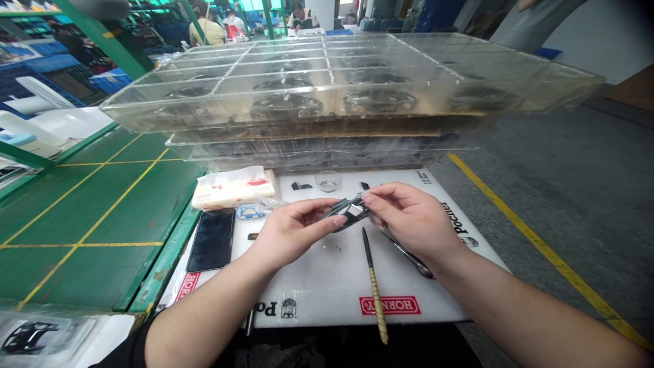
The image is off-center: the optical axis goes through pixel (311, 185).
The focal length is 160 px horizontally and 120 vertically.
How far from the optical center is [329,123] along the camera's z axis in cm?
26.2

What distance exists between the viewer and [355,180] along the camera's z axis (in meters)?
0.425

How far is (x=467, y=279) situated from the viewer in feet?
0.616

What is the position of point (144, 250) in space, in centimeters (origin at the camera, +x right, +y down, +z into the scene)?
(-36.4, 18.7, 35.1)

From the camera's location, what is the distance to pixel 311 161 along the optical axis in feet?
1.162

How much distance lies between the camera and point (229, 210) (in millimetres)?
378

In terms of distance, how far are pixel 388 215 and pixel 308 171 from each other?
28.8cm

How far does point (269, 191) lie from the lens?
354 mm

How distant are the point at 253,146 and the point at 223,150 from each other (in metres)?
0.069

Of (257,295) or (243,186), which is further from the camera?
(243,186)

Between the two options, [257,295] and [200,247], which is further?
[200,247]

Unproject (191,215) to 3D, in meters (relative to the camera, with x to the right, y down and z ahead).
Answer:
(-0.296, 0.096, 0.398)

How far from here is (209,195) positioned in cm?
34.4

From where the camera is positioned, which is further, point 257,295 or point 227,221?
point 227,221

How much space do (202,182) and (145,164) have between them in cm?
40.8

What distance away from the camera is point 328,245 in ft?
1.042

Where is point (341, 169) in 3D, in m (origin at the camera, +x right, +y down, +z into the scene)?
(0.084, -0.061, 0.443)

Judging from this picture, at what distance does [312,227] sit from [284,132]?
0.665ft

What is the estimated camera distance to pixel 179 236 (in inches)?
14.26

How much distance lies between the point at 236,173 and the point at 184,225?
21.7 centimetres

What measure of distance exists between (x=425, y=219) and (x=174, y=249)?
0.471m
